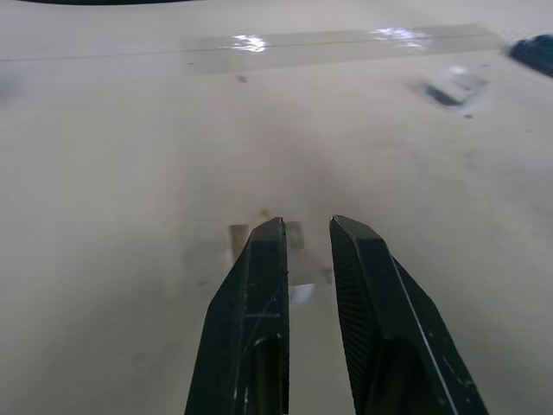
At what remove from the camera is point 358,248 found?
0.240 ft

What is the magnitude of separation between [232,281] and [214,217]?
0.294 feet

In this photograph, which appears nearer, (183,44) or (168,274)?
(168,274)

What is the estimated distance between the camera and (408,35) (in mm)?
332

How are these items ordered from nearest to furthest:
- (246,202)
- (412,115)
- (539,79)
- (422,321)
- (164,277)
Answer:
(422,321) → (164,277) → (246,202) → (412,115) → (539,79)

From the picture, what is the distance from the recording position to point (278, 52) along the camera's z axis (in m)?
0.276

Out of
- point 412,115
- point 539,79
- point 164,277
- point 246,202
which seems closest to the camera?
point 164,277

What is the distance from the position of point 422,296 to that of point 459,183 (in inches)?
6.06

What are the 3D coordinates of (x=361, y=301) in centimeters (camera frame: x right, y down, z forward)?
(1.7, 1.8, 6.7)

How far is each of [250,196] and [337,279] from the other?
0.290 feet

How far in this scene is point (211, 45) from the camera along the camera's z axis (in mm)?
269

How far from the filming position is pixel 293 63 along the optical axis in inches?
10.48

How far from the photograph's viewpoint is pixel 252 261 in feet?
0.232

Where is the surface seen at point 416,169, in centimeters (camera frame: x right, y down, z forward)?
(8.1, -2.3, 19.8)

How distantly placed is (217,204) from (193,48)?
16.3 cm

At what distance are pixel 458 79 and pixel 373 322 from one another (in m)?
0.251

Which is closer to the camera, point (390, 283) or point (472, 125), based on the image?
point (390, 283)

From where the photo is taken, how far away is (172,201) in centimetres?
15.8

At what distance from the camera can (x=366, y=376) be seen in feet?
0.207

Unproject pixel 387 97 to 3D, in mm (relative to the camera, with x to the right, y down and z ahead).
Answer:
(81, -83, 252)

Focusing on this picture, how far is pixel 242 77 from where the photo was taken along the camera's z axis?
0.798 feet

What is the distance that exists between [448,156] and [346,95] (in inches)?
3.25

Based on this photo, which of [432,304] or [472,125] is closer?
[432,304]
